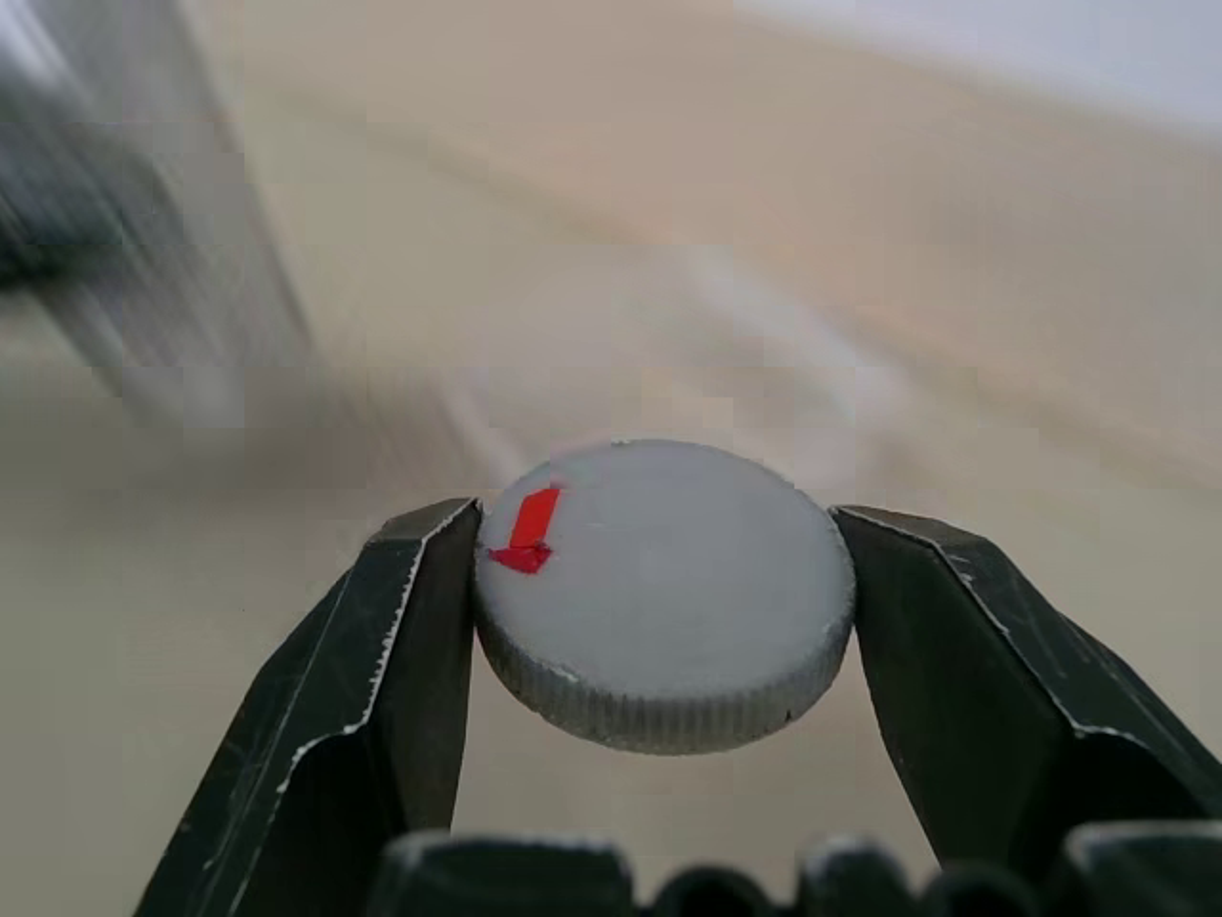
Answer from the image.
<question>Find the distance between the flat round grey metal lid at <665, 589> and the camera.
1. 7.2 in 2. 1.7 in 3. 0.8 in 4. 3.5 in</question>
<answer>4</answer>
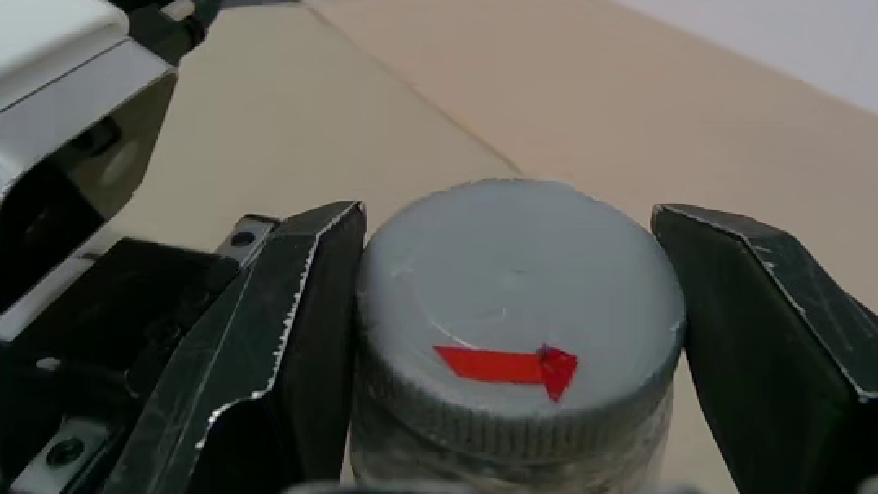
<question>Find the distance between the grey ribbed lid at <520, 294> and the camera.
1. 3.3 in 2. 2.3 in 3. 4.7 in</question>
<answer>1</answer>
